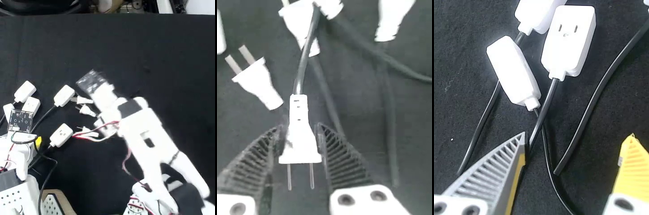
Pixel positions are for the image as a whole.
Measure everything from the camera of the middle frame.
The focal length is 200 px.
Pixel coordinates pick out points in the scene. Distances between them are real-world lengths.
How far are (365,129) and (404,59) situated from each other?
0.218 feet

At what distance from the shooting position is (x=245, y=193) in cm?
7.8

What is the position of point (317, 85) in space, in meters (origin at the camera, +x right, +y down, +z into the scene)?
(-0.005, -0.018, 0.170)

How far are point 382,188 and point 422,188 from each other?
5.87 inches

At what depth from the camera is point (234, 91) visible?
0.163 metres

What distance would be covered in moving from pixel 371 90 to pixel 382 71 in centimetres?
1.8

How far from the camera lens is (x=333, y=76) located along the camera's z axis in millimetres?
170

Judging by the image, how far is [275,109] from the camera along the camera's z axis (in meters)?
0.170

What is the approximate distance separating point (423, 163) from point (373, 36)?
125mm

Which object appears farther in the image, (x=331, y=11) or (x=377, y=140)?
(x=377, y=140)

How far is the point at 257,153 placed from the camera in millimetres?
98

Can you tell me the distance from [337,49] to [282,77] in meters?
0.050

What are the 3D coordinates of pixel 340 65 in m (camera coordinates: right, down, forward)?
(0.013, -0.035, 0.169)

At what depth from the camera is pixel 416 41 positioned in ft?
0.561

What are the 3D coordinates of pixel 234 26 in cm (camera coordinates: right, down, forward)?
(-7.0, -6.2, 15.2)

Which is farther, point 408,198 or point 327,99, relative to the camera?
point 408,198

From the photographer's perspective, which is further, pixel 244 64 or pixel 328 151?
pixel 244 64

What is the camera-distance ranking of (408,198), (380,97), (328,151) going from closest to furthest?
(328,151) < (380,97) < (408,198)

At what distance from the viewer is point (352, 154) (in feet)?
0.330

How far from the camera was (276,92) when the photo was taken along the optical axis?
0.167 m

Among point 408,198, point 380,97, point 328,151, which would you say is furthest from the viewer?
point 408,198

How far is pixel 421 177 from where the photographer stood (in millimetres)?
201

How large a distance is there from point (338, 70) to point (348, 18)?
0.041 meters
